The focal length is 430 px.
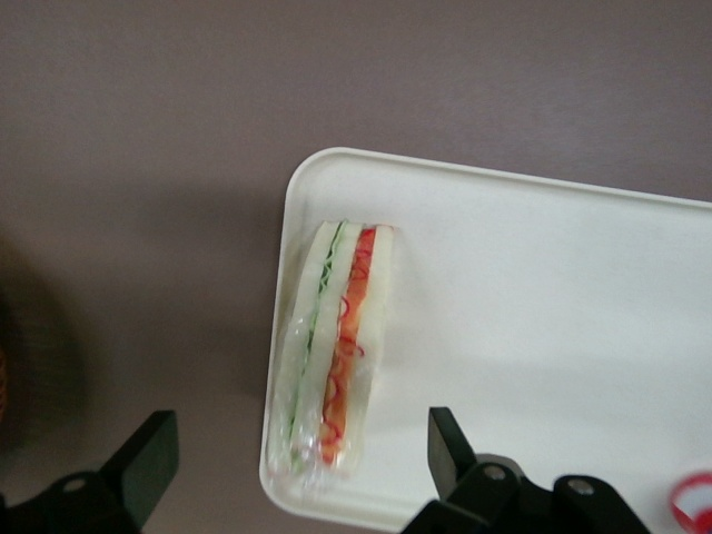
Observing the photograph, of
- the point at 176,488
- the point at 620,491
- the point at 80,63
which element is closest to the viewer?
the point at 80,63

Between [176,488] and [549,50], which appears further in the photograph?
[176,488]

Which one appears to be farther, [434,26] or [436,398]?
[436,398]

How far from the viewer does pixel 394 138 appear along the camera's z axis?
0.27 metres

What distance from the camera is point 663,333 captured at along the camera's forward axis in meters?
0.28

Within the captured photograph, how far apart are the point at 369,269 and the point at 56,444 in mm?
294

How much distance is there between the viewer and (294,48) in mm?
261

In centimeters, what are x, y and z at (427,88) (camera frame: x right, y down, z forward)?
(4.1, -11.1, 25.9)

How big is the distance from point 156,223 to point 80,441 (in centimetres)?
19.1

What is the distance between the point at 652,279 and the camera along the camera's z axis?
0.891 ft

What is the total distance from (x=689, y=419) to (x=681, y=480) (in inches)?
1.84

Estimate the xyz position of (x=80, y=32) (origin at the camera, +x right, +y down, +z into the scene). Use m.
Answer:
(-0.175, -0.151, 0.269)

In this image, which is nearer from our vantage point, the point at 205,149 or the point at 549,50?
the point at 549,50

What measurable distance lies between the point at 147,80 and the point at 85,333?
18.6cm

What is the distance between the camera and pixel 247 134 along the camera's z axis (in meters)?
0.28

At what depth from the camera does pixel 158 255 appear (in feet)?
0.98

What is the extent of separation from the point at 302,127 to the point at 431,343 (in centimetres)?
16.5

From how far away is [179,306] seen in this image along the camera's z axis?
1.005 feet

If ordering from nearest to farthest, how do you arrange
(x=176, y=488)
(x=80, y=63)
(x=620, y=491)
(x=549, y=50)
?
(x=549, y=50) < (x=80, y=63) < (x=620, y=491) < (x=176, y=488)

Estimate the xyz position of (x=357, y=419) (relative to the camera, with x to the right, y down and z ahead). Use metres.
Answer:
(-0.001, 0.076, 0.221)

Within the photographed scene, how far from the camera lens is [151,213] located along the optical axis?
0.959ft

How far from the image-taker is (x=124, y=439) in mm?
336

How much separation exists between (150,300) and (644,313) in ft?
1.10
